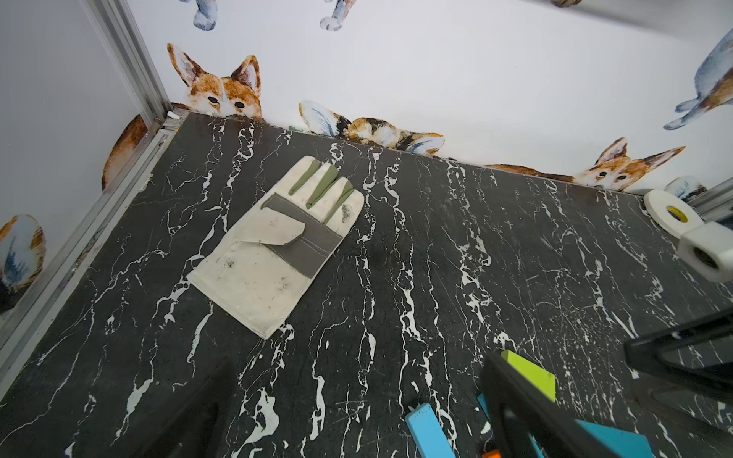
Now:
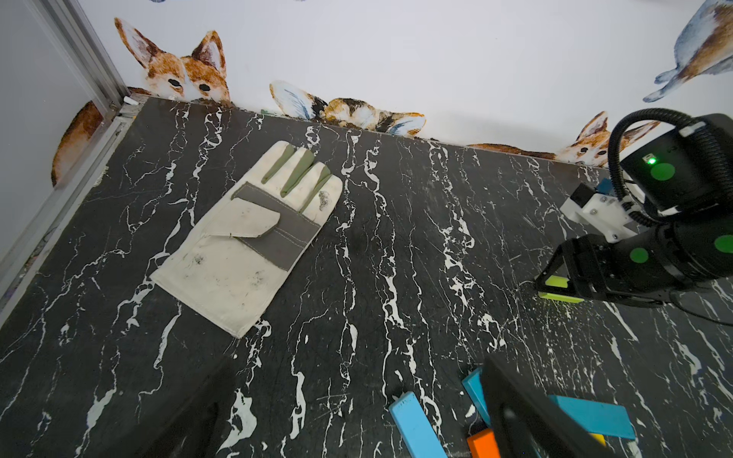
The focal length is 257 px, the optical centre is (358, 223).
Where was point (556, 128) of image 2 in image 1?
[574, 152]
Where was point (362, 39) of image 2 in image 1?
[388, 65]
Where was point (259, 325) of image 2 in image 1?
[283, 328]
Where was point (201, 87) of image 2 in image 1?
[236, 104]
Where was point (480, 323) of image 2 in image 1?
[496, 341]
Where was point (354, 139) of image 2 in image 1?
[375, 156]
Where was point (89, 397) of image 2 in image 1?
[129, 384]
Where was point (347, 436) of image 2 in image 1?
[364, 442]
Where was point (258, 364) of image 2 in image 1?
[281, 365]
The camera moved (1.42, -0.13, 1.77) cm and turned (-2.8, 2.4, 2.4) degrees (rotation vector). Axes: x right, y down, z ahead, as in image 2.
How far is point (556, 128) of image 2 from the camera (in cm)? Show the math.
In image 1: (574, 152)
Lens distortion: small
Corrected for the turn = (574, 152) rotated by (2.8, -2.4, -2.4) degrees = (556, 132)
Shift in y = 132 - 128 = 4 px, too small to triangulate
Depth by eye: about 51.4 cm
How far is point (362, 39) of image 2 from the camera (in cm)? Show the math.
In image 1: (388, 65)
Lens distortion: small, but non-square pixels can throw off triangulation
Depth by eye: about 38.7 cm
